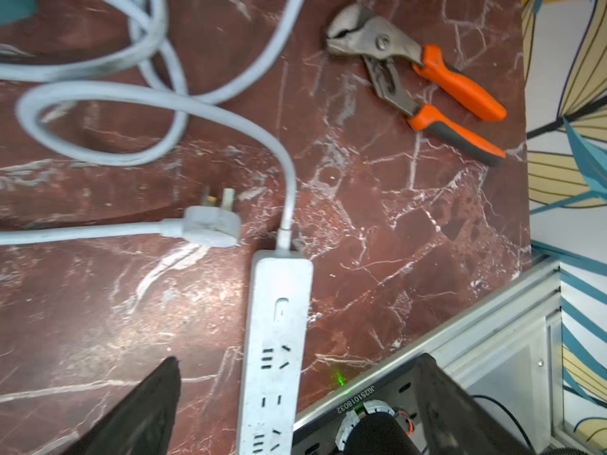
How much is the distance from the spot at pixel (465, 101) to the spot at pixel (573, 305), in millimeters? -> Around 323 mm.
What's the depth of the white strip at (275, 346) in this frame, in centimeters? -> Approximately 19.6 cm.
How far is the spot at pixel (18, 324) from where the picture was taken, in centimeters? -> About 15.9 cm.
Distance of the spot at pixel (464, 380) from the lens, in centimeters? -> That's 32.6 cm.
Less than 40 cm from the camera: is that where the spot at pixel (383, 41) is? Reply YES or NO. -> YES
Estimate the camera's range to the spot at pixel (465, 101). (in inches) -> About 9.5 in from the camera.
